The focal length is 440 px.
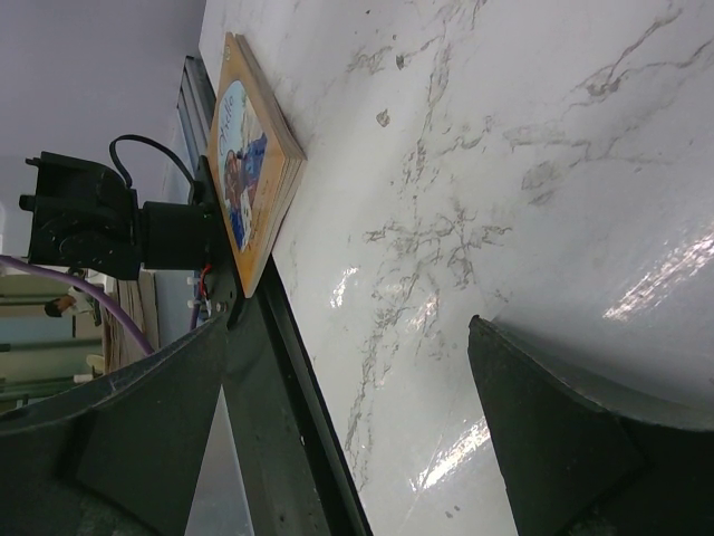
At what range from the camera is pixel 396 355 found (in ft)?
0.628

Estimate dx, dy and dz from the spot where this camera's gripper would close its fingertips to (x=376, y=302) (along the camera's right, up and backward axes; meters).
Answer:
(0.012, 0.005, -0.056)

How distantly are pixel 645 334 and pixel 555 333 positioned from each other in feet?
0.081

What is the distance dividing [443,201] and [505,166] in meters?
0.030

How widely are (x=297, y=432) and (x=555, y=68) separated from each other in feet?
0.770

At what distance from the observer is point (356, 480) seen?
0.216 m

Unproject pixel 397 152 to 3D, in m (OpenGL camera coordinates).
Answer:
(0.019, 0.052, -0.193)

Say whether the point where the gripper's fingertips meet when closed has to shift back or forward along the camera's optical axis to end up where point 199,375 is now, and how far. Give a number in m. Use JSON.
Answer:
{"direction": "back", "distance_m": 0.026}

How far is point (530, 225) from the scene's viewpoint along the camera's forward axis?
0.136 meters

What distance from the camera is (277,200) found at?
28.7 cm

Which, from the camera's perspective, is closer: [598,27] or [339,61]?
[598,27]

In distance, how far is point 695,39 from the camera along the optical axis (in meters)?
0.100

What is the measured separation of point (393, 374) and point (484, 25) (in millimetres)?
142

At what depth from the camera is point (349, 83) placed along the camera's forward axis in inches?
9.01

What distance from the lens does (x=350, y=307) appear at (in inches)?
8.80

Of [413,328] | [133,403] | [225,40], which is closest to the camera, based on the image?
[133,403]

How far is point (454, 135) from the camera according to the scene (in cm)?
16.4

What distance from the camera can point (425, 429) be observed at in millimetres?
174

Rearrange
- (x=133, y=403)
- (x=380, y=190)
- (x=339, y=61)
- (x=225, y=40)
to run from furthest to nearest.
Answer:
(x=225, y=40)
(x=339, y=61)
(x=380, y=190)
(x=133, y=403)

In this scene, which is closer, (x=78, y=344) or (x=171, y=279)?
(x=171, y=279)

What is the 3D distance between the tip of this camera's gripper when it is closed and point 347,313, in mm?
78

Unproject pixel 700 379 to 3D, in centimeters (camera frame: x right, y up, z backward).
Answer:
(7.9, -2.5, -9.8)

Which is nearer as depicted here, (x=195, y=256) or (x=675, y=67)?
(x=675, y=67)

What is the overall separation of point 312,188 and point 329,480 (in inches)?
6.68

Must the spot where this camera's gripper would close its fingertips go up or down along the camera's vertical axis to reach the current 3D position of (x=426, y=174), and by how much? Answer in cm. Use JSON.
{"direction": "up", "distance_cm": 5.9}

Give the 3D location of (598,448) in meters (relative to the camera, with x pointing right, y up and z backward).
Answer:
(0.042, -0.030, -0.073)

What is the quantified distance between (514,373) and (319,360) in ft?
0.512
